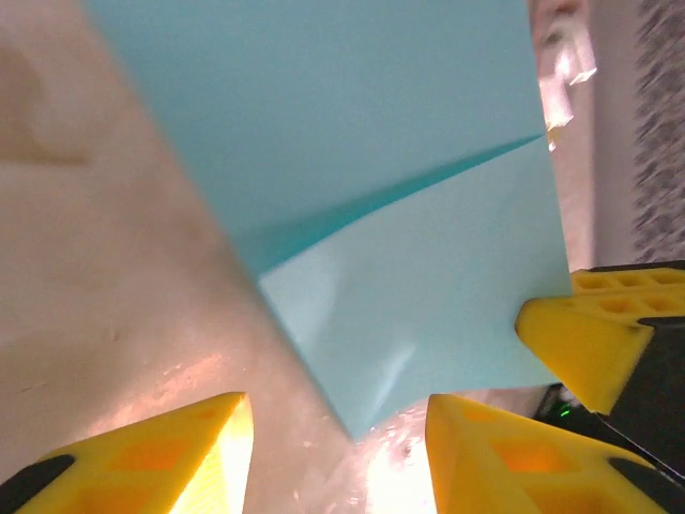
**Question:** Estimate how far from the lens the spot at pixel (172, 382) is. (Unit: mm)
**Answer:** I'd say 112 mm.

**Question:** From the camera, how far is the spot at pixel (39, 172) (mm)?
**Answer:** Its depth is about 87 mm.

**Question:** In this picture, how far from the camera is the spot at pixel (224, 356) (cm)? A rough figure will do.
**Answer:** Around 12 cm.

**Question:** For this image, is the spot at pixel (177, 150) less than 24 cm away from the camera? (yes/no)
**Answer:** yes

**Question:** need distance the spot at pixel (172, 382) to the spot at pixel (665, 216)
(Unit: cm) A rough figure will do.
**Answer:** I'd say 64 cm.

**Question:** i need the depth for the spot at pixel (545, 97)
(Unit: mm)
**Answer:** The depth is 324 mm.

